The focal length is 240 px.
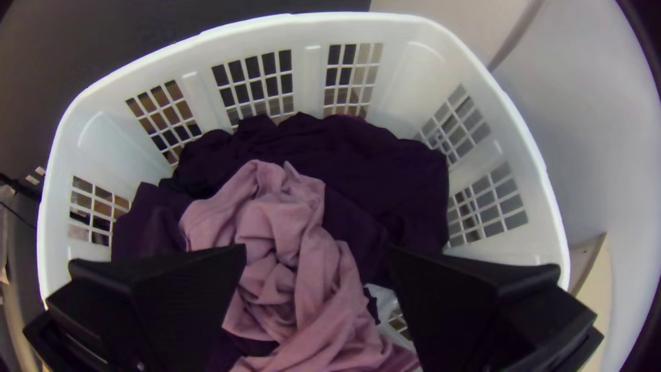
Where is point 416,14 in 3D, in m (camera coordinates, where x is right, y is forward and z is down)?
(0.302, 0.510, -0.518)

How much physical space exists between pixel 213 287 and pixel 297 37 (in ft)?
0.88

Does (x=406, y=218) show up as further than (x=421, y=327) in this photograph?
Yes

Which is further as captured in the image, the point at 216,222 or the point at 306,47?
the point at 306,47

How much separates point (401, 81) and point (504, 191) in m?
0.22

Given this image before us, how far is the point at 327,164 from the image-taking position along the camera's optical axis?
28.3cm

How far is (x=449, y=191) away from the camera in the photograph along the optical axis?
321 millimetres

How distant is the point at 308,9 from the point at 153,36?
1.770 feet

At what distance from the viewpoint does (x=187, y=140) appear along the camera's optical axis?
0.33 meters

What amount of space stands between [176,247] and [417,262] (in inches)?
7.48

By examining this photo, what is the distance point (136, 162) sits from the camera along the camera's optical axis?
28.4cm

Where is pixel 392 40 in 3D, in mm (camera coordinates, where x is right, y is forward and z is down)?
(106, 263, -203)

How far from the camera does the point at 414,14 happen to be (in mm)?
514

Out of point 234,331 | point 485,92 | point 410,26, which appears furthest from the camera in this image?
point 410,26

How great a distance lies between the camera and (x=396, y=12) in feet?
1.91

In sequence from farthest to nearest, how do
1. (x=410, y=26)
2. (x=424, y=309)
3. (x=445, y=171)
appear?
(x=445, y=171), (x=410, y=26), (x=424, y=309)

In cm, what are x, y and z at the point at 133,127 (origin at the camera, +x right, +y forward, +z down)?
(-25.0, 25.1, -8.8)

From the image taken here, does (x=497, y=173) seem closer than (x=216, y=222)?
No

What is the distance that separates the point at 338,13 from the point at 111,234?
0.40m

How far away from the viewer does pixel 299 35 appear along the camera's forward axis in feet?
0.77

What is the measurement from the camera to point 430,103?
309 millimetres

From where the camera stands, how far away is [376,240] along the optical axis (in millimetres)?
253

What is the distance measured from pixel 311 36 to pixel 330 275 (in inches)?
10.22
